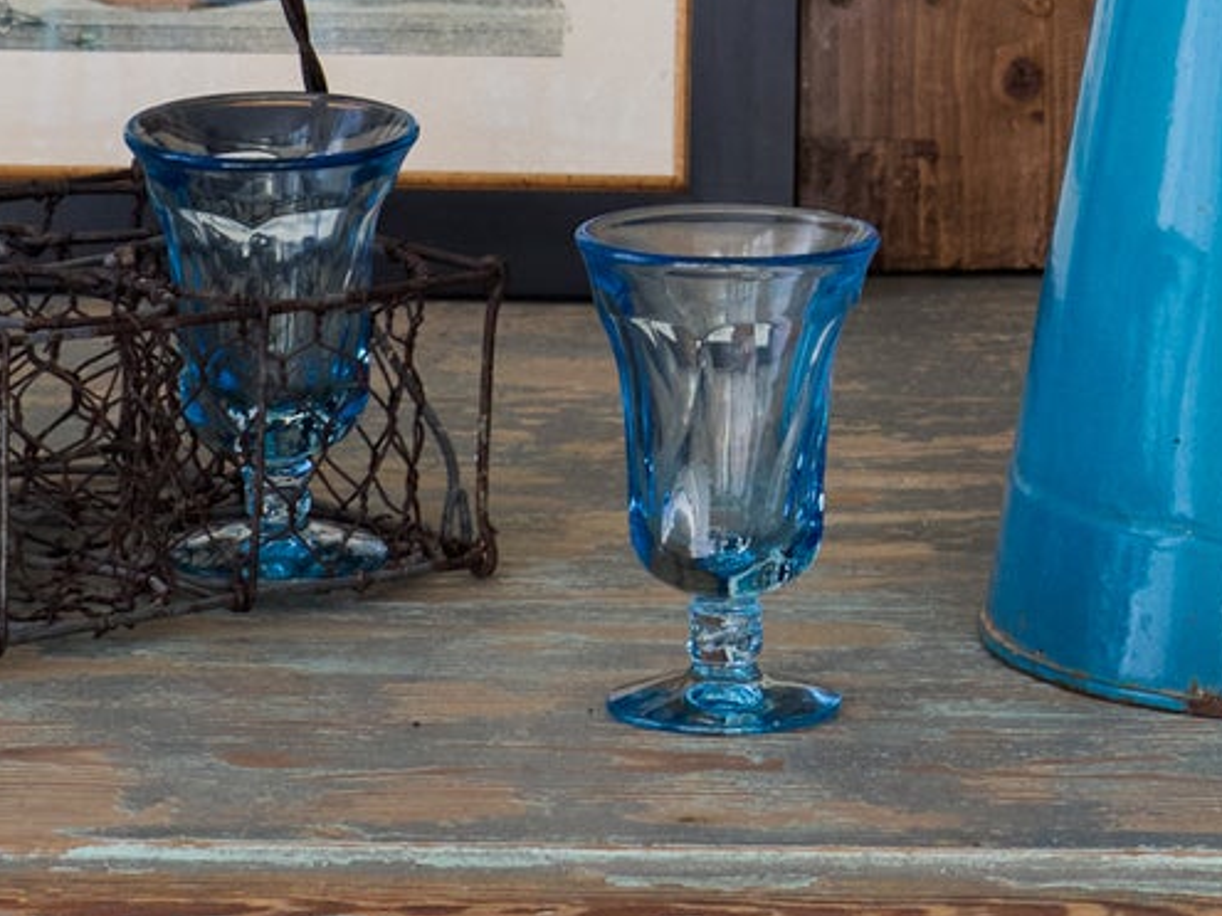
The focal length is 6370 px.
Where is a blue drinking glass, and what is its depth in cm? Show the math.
Pixel: (727, 433)
Edge pixels: (722, 736), (727, 213)
Span in pixels = √((727 - 722)² + (736 - 213)²) = 523 px
Real span ≈ 12.8 cm
Depth = focal length · real span / span in pixels = 6370 · 12.8 / 523 = 155.9 cm
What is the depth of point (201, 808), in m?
1.50
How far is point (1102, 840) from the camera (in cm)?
148.5
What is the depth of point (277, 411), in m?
1.65
